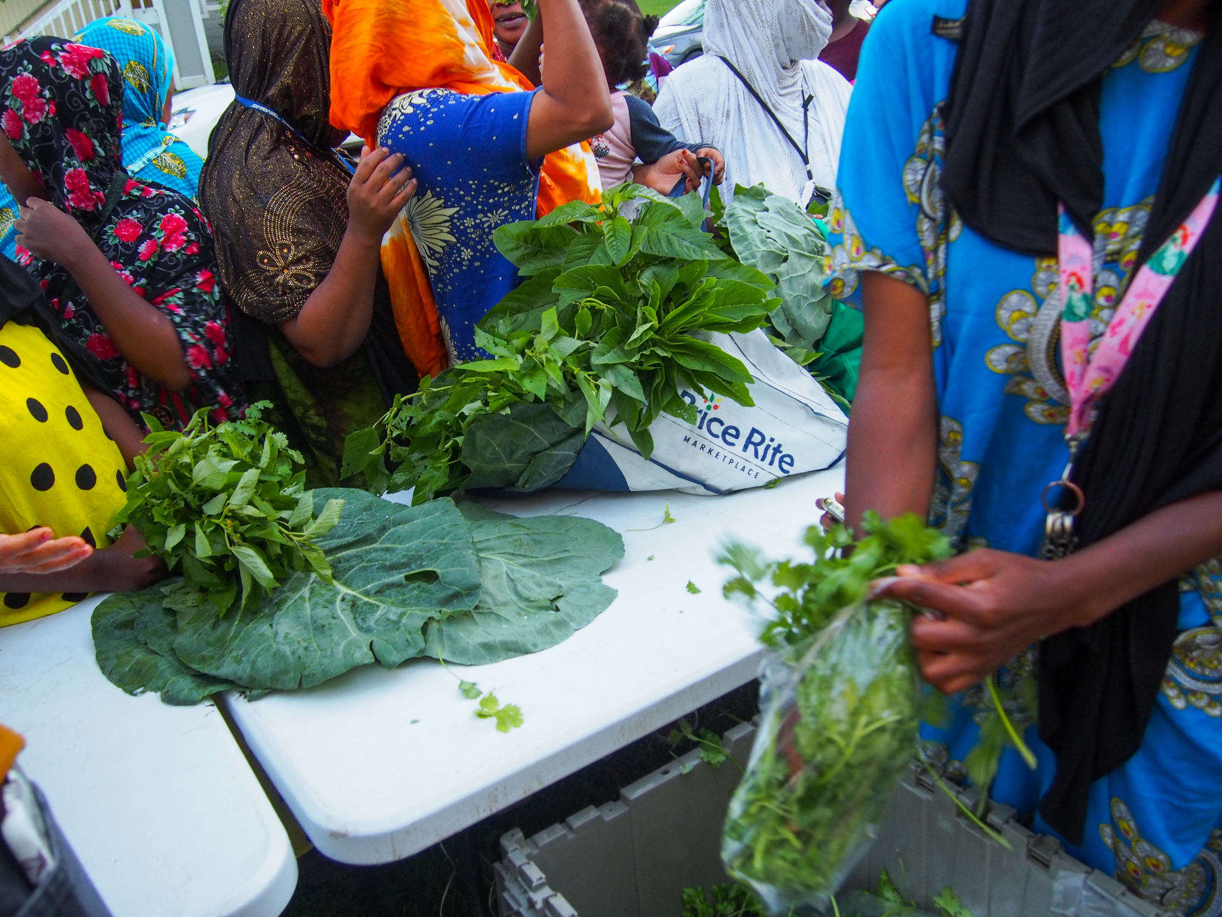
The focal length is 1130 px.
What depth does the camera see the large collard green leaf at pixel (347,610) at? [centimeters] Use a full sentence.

From the viewpoint of this photo, the large collard green leaf at pixel (347,610) is 113.7 cm away.

